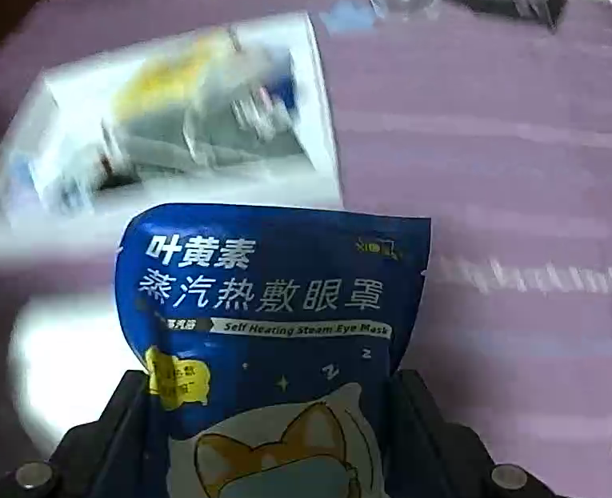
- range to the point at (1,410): 258 mm.
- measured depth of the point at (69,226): 307 mm.
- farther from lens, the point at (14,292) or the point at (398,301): The point at (14,292).
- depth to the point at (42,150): 405 mm.
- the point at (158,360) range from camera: 121 mm.
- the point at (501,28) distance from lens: 420 mm.
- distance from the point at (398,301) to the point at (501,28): 406 mm.
